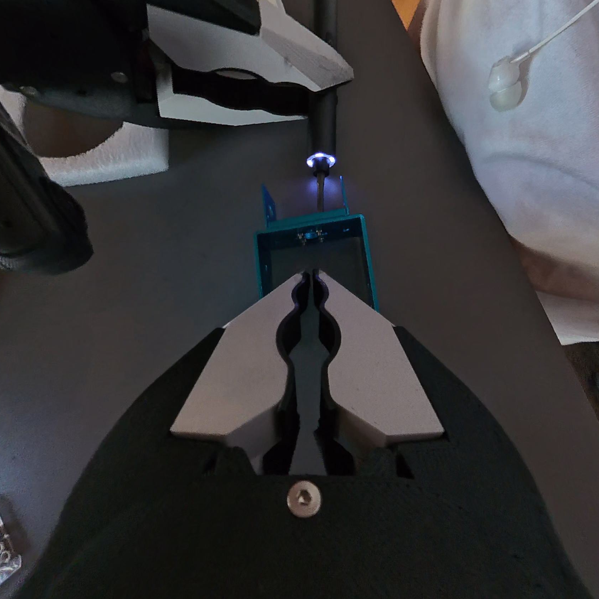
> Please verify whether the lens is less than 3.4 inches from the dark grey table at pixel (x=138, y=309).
no
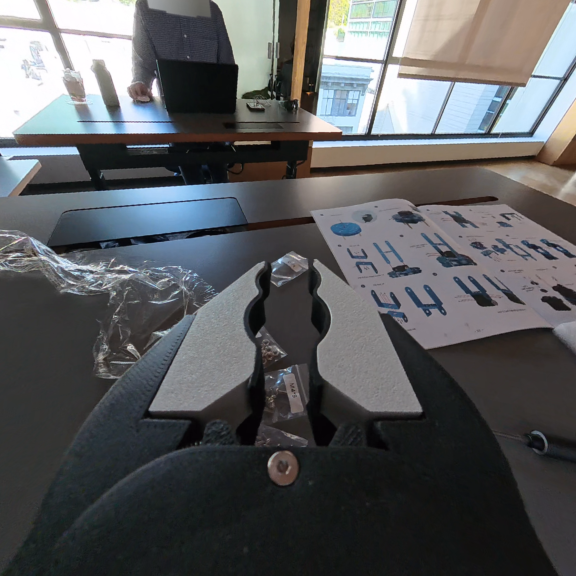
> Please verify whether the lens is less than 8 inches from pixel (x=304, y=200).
no
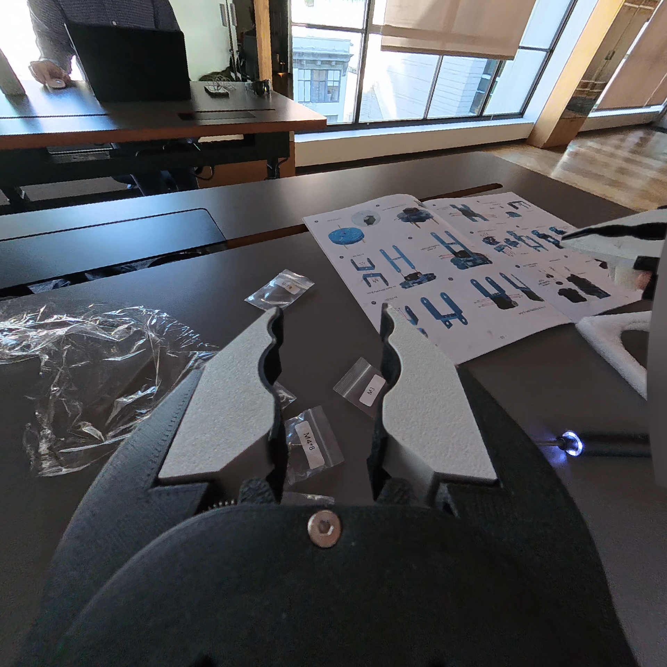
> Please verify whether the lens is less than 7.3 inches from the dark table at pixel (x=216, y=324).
no
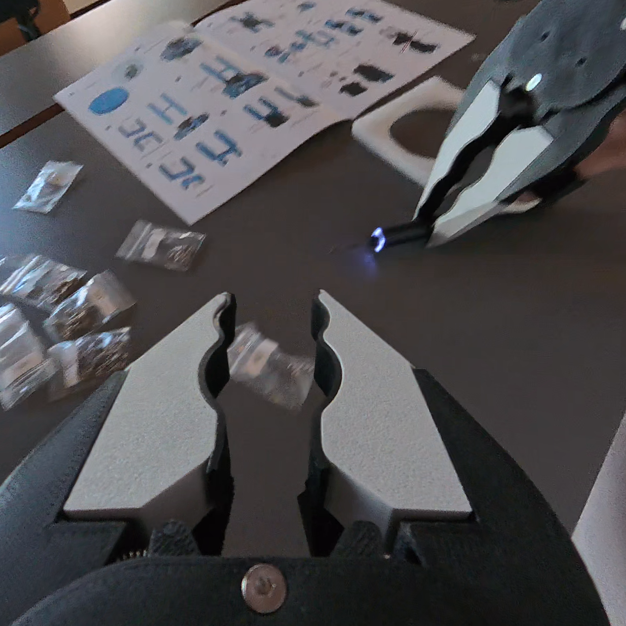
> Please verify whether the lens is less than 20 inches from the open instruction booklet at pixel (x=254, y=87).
yes
